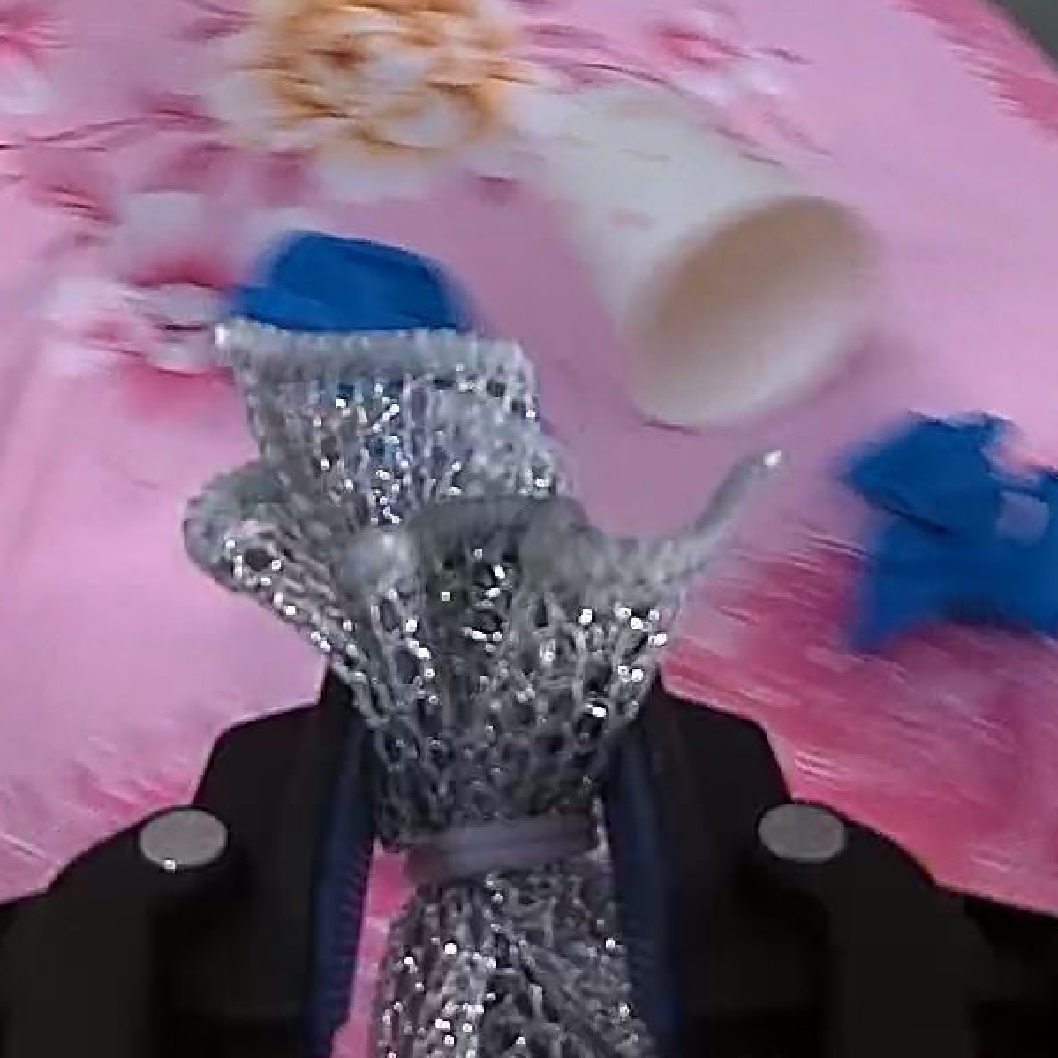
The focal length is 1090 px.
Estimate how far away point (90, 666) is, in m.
0.210
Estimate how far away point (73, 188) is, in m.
0.310
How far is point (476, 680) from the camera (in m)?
0.103
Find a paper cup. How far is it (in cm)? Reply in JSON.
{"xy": [733, 285], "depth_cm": 25.9}
